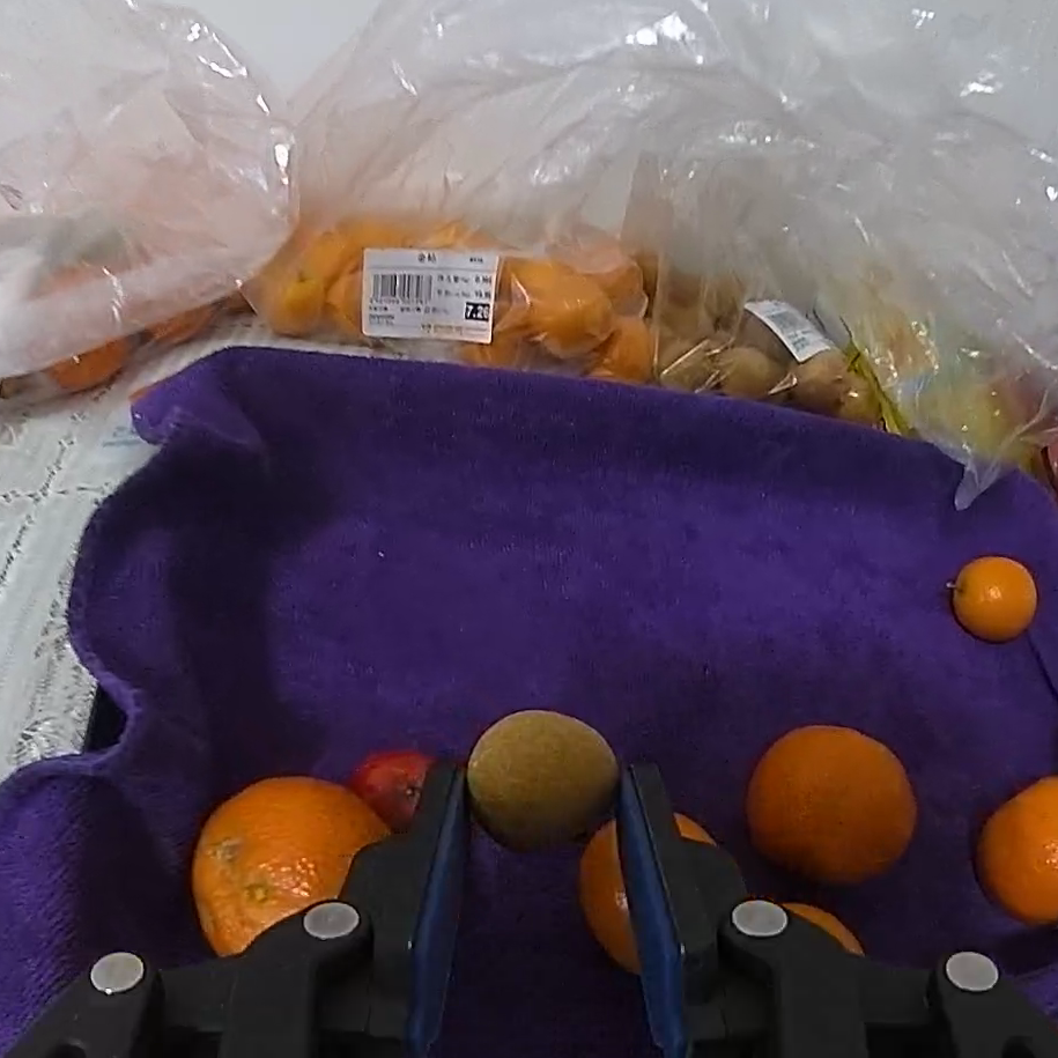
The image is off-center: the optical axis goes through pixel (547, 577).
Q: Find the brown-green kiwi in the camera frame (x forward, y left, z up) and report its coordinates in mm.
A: [111, -1, -27]
